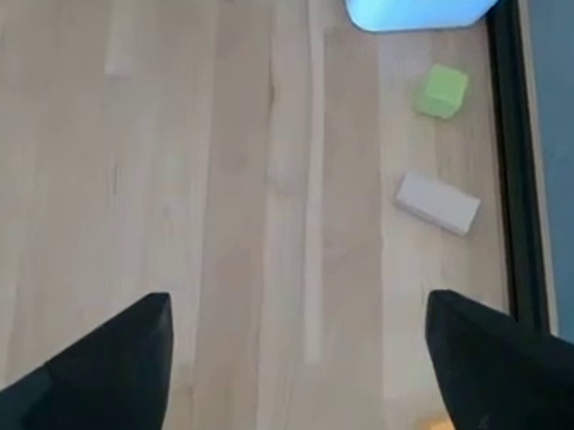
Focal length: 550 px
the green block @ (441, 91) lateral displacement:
6.0 in right.
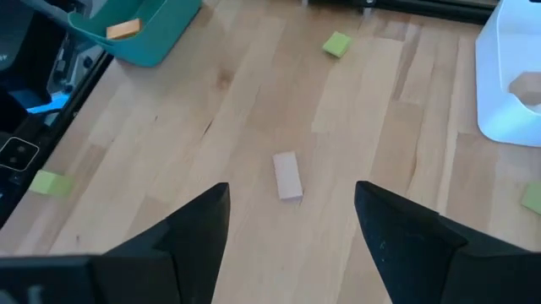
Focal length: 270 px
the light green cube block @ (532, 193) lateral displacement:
11.8 in right.
